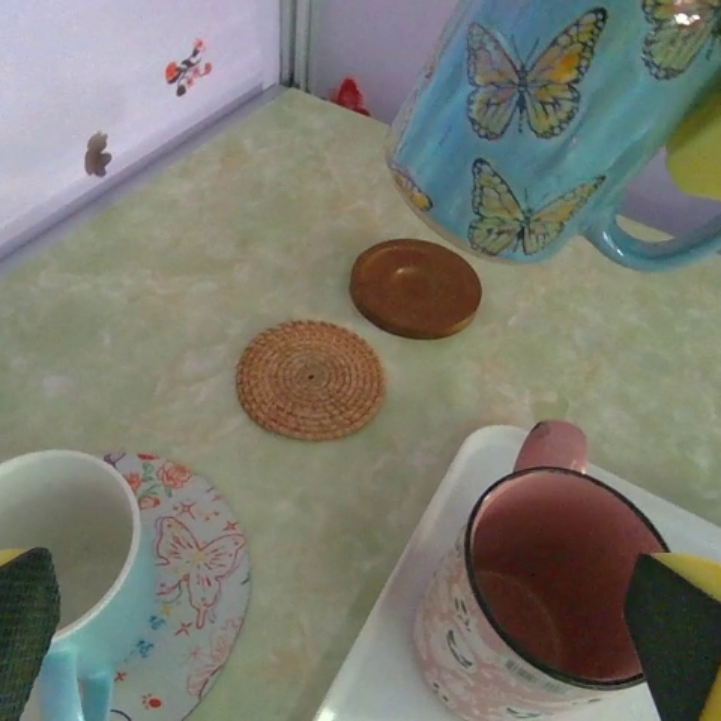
If the rule is 'grab the pink mug unless it is closer to the camera than the butterfly cup at (x=527, y=135)', should the pink mug be grabbed?
Options: yes | no
yes
In a horizontally flipped copy of this photo, is the white cup at (x=33, y=524) to the right or left of the butterfly cup at (x=527, y=135)?
Options: right | left
right
If this photo were placed immediately to the left of another photo, would the white cup at (x=33, y=524) be closer to the join than to this photo's outer edge?
Options: no | yes
no
If the camera moved only as far as the white cup at (x=33, y=524) is away, would it still fall short of the butterfly cup at (x=527, y=135)?
Options: yes | no
no
